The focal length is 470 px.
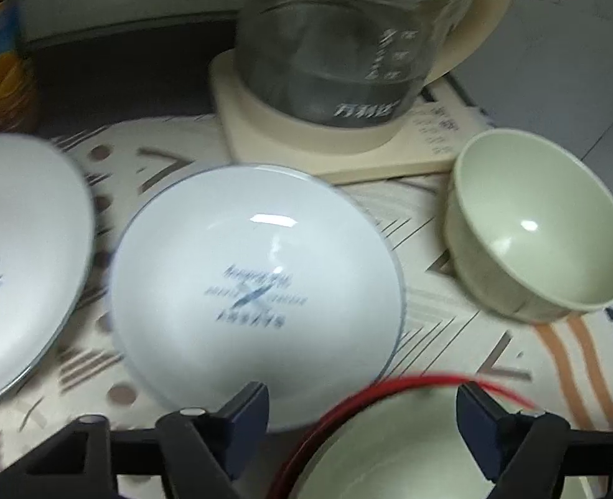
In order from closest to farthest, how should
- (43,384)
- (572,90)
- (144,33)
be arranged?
(43,384), (144,33), (572,90)

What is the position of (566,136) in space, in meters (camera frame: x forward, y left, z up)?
(0.802, -0.509, 0.234)

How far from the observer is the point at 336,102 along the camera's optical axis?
294 mm

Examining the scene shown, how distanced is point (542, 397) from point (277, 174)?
24.1cm

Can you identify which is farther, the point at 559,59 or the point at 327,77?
the point at 559,59

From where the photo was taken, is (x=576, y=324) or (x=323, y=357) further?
(x=576, y=324)

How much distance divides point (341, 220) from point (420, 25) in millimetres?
137

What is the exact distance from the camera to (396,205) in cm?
35.1

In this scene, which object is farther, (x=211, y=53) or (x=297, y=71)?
(x=211, y=53)

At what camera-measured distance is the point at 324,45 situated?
0.26 m

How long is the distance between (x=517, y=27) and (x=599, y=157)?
516mm

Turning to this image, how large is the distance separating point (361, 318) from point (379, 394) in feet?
0.32

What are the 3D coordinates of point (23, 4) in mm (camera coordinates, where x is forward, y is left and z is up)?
(304, 250, 212)

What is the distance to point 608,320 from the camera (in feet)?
1.07

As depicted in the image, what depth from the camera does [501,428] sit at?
0.10 m

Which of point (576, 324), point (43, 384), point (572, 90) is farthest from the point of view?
point (572, 90)

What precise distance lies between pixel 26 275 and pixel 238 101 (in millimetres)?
200

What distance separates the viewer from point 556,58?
0.59m

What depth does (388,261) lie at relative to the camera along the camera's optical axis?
289mm

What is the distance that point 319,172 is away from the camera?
1.082 ft

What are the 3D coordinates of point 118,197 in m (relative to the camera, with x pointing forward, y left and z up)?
(0.315, 0.136, 0.039)

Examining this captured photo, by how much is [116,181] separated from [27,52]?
0.14 metres

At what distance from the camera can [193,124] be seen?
0.36m
